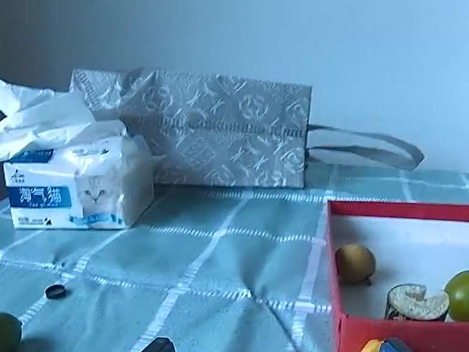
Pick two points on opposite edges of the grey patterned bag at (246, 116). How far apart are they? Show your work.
Actual size ~ 11.9 cm
Edge pixels: (244, 186), (248, 78)
Apparent size = sqrt((248 - 244)**2 + (186 - 78)**2) = 108 px
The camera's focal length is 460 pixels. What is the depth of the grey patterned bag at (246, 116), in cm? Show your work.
Depth = focal length * actual size / apparent size = 460 * 11.9 / 108 = 50.7 cm
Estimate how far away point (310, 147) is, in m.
0.61
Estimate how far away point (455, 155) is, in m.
0.76
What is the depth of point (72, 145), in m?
0.39
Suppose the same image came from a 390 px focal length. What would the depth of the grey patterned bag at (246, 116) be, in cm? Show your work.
Depth = focal length * actual size / apparent size = 390 * 11.9 / 108 = 43.0 cm
